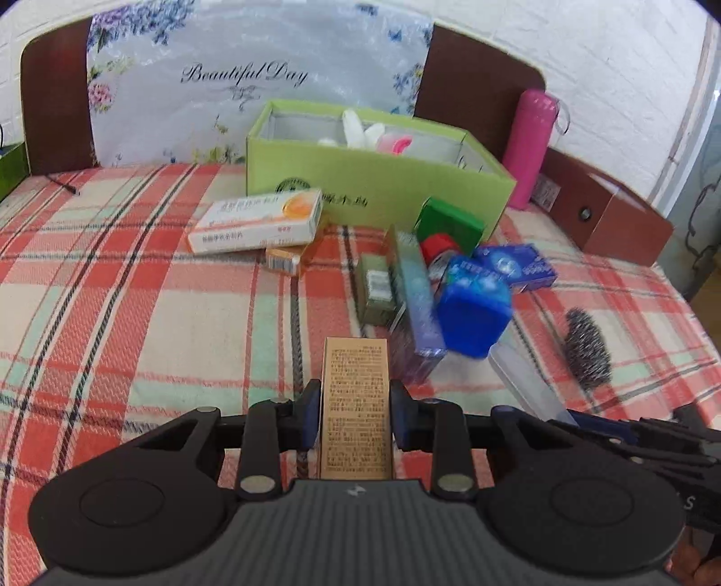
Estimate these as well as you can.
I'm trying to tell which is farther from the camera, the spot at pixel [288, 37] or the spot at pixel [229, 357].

The spot at pixel [288, 37].

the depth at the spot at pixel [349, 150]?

About 28 cm.

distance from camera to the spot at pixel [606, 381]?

About 24 cm.

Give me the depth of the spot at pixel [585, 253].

About 44 cm.

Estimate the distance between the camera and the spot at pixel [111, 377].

About 18 cm.

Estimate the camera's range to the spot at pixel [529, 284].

About 33 cm.

